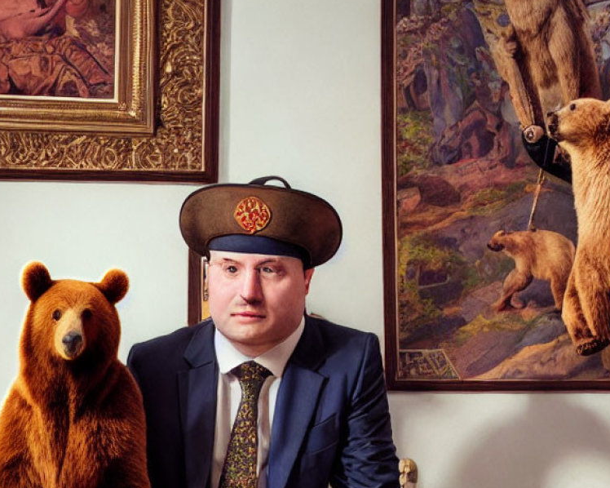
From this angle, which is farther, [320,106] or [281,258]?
[320,106]

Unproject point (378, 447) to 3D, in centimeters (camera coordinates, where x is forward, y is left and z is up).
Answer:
(157, -18, -49)

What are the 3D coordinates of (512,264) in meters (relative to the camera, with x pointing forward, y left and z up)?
(2.37, -0.74, -0.07)

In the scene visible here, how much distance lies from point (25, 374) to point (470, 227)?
5.28 feet

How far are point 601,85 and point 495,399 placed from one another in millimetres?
1201

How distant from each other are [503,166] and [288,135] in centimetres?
78

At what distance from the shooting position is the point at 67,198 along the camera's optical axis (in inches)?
90.2

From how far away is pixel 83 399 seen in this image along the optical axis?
50.1 inches

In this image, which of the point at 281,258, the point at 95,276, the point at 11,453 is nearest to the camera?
the point at 11,453

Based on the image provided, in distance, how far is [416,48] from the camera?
2425mm

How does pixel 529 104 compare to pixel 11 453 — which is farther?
pixel 529 104

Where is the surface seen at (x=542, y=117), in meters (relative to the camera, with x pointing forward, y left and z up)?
(2.42, -0.86, 0.45)

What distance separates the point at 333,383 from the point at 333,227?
0.38 metres

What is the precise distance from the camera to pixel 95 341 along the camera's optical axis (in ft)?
4.21

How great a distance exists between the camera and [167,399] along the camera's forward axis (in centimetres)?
154

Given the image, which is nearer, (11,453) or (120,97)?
(11,453)

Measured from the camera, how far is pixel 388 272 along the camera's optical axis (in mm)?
2337

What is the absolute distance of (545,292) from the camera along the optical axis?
7.73 ft

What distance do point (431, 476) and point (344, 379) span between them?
897 mm

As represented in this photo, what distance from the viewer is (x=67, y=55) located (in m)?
2.34

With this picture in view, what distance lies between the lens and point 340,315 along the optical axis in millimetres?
2309

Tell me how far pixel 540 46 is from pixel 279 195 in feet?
4.71

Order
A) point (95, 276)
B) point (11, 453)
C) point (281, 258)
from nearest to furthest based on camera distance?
1. point (11, 453)
2. point (281, 258)
3. point (95, 276)
